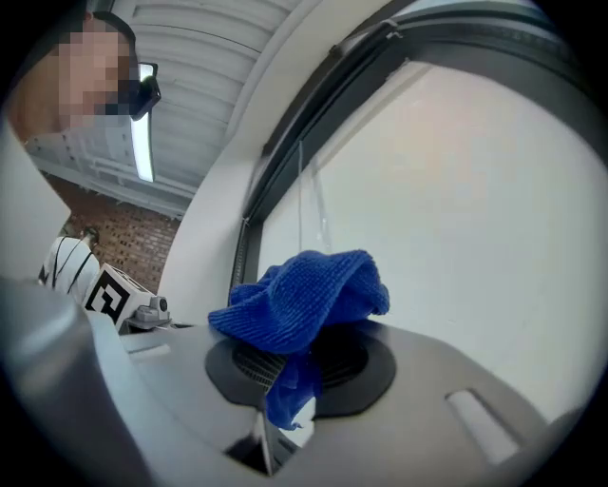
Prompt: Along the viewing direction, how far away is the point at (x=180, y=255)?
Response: around 19.1 inches

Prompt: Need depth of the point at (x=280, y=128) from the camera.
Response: around 41.1 inches

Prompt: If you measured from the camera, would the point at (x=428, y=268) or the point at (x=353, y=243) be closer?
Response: the point at (x=428, y=268)

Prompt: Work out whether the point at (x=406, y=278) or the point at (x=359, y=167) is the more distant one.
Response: the point at (x=359, y=167)

